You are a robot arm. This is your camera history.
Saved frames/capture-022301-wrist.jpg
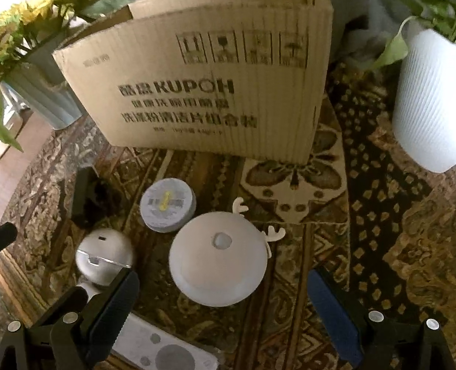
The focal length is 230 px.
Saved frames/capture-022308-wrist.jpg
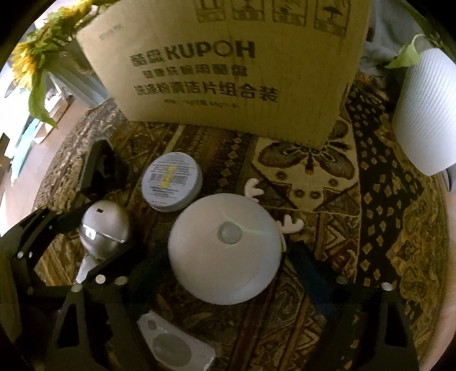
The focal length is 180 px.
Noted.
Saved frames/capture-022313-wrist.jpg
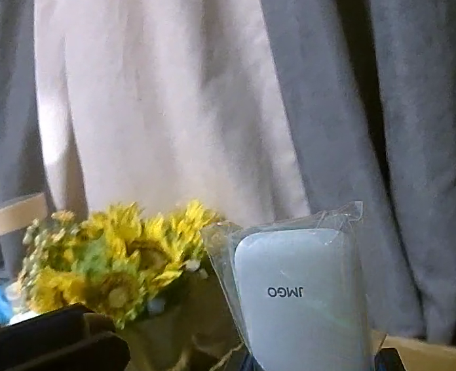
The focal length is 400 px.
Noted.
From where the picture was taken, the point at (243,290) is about 105 millimetres away.
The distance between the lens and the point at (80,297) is 363 millimetres.
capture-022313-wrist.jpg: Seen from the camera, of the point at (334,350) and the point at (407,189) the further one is the point at (407,189).
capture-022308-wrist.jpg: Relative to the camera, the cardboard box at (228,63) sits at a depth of 89 millimetres.
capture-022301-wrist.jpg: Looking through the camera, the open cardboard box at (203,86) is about 156 millimetres away.
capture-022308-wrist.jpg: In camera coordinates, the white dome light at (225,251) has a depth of 89 millimetres.
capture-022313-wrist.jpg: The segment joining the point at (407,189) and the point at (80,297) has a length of 333 millimetres.
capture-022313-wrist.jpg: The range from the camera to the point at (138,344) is 428 millimetres.
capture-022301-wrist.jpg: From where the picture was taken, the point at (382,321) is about 57 millimetres away.
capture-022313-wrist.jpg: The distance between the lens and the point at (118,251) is 410 millimetres.
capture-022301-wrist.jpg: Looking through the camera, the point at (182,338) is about 139 millimetres away.
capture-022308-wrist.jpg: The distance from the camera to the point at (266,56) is 77 millimetres.
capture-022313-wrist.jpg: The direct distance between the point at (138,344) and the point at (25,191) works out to 547 millimetres.
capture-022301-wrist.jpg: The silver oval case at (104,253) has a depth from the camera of 157 millimetres.
